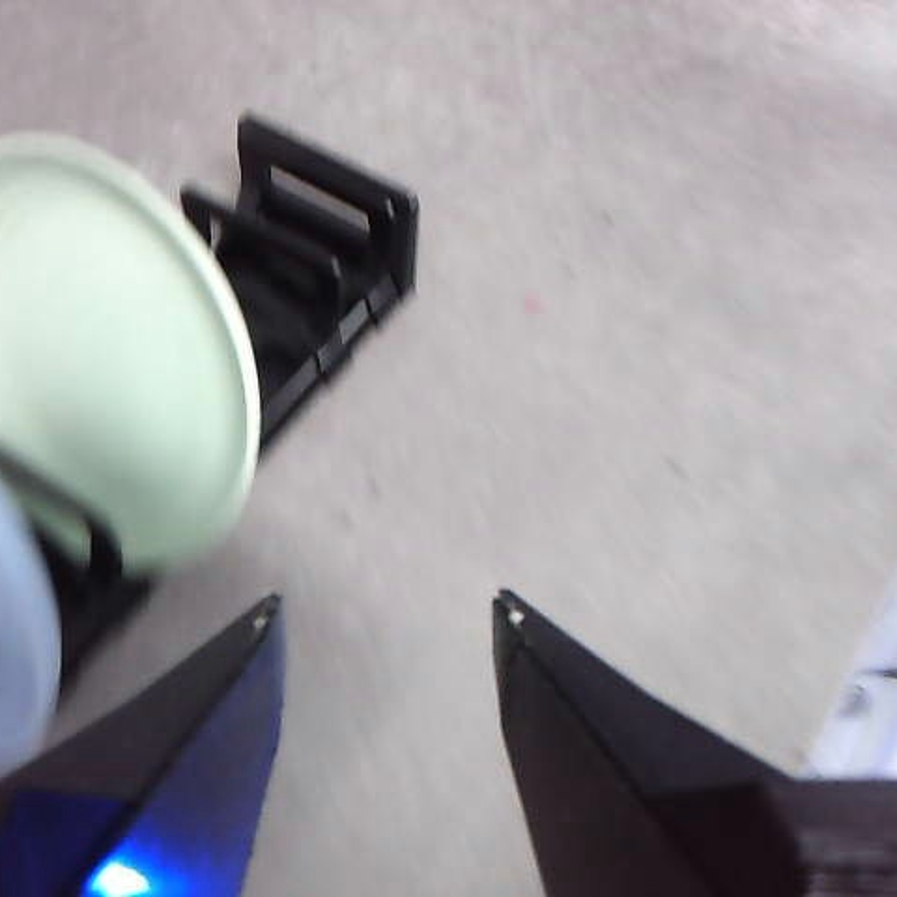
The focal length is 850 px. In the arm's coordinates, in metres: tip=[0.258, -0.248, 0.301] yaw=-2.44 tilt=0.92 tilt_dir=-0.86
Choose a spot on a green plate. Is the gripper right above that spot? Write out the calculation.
Green plate: pixel (88, 339)
Going straight down, the gripper lands at: (401, 855)
Gap right in the picture ≈ -0.145 m
Gap up in the picture ≈ 0.209 m
Picture right, in the arm's axes = (cos(yaw), sin(yaw)) = (cos(-2.44), sin(-2.44)) = (-0.764, -0.645)
Picture up, in the arm's axes = (-sin(yaw), cos(yaw)) = (0.645, -0.764)
Move = gap right · picture right + gap up · picture up = -0.145 · (-0.764, -0.645) + 0.209 · (0.645, -0.764) = (0.246, -0.066) m
Target = tip + move = (0.258, -0.248) + (0.246, -0.066) = (0.504, -0.314) m
Length of the move = √(0.246² + (-0.066)²) = 0.255 m
Lined up (within 0.02 m)? 0.255 ≥ 0.02, so no
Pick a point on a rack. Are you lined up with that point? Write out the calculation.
Rack: pixel (327, 225)
Going straight down, the gripper lands at: (401, 855)
Gap right in the picture ≈ -0.040 m
Gap up in the picture ≈ 0.323 m
Picture right, in the arm's axes = (cos(yaw), sin(yaw)) = (cos(-2.44), sin(-2.44)) = (-0.764, -0.645)
Picture up, in the arm's axes = (-sin(yaw), cos(yaw)) = (0.645, -0.764)
Move = gap right · picture right + gap up · picture up = -0.040 · (-0.764, -0.645) + 0.323 · (0.645, -0.764) = (0.239, -0.221) m
Target = tip + move = (0.258, -0.248) + (0.239, -0.221) = (0.497, -0.469) m
Length of the move = √(0.239² + (-0.221)²) = 0.326 m
Lined up (within 0.02 m)? 0.326 ≥ 0.02, so no
